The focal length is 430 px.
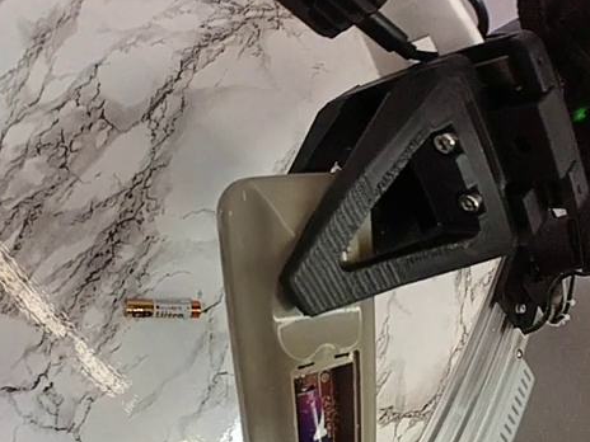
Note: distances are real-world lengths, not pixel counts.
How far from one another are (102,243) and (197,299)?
2.54 inches

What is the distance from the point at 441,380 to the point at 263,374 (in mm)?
261

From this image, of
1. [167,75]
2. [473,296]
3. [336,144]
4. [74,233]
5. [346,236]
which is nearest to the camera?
[346,236]

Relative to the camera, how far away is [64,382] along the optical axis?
0.191 m

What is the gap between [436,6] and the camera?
0.438 feet

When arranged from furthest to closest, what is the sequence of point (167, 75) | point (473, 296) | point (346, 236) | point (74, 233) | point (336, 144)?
point (473, 296), point (167, 75), point (74, 233), point (336, 144), point (346, 236)

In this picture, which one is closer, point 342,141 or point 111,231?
point 342,141

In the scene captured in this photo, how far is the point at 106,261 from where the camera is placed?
0.730ft

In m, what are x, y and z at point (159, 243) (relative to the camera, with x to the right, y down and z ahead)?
(-0.079, 0.012, 0.242)

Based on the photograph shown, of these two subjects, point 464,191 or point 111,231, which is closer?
point 464,191

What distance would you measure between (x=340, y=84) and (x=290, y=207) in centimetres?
27.1

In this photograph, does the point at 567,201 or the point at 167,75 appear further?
the point at 167,75

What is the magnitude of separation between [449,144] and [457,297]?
0.276m

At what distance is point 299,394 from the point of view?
0.400 feet

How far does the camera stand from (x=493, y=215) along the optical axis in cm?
12.8

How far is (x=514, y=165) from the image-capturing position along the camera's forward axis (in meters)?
0.129

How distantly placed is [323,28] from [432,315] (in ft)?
0.879

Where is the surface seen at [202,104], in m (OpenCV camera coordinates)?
(-0.063, -0.081, 0.284)

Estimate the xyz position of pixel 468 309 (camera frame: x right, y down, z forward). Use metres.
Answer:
(0.160, 0.078, 0.366)

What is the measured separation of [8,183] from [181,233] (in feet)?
0.355

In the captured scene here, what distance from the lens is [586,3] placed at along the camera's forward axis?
13.1cm

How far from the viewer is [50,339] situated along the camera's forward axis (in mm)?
195

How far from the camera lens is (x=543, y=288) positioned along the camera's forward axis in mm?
419
